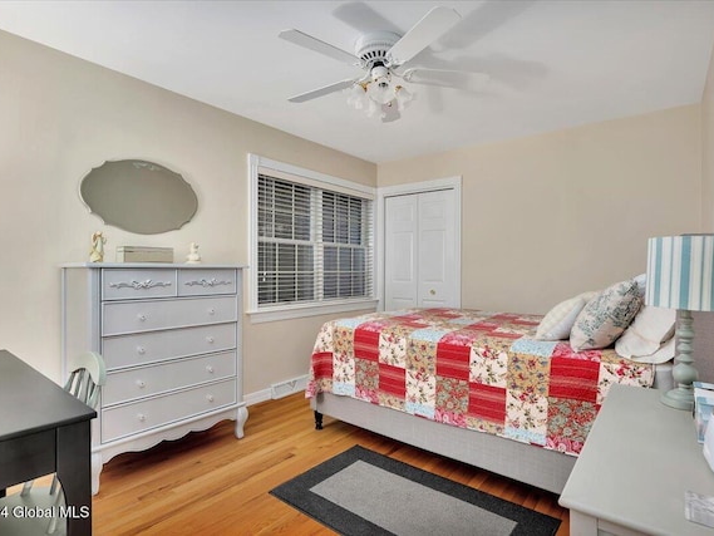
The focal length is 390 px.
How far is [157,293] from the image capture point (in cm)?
230

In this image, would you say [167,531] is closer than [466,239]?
Yes

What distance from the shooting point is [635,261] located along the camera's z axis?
10.6 feet

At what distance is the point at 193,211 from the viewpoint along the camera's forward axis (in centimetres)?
299

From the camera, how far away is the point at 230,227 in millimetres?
3256

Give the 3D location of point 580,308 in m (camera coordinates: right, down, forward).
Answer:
(1.20, 0.22, 2.09)

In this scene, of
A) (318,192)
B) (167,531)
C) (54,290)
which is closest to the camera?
(167,531)

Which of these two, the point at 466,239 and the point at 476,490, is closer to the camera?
the point at 476,490

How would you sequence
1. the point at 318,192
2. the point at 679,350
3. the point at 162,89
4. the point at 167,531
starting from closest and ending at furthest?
the point at 679,350, the point at 167,531, the point at 162,89, the point at 318,192

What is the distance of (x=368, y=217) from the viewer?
481cm

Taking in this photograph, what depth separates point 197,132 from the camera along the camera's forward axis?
9.97ft

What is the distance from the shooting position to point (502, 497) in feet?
6.61

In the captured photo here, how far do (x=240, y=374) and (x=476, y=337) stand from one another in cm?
159

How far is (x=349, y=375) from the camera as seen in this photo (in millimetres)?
2665

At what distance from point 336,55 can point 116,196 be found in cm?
170

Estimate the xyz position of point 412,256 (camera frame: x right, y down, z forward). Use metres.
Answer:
(0.65, -0.13, 4.58)

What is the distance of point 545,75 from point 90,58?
287cm

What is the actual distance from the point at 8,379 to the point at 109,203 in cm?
154

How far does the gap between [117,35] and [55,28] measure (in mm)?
296

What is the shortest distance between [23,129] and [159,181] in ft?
2.49

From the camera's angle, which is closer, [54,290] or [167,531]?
[167,531]

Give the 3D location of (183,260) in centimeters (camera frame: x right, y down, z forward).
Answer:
(-128, -6, 292)

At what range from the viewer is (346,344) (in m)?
2.69
